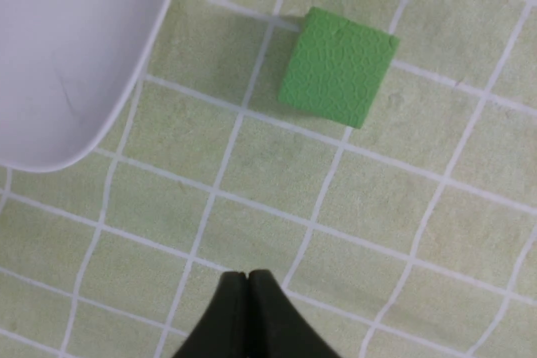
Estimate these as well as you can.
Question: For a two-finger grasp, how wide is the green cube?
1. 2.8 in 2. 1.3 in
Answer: 2. 1.3 in

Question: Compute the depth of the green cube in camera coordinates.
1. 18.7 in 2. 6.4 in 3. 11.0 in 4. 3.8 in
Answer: 2. 6.4 in

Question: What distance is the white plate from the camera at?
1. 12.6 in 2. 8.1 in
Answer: 2. 8.1 in

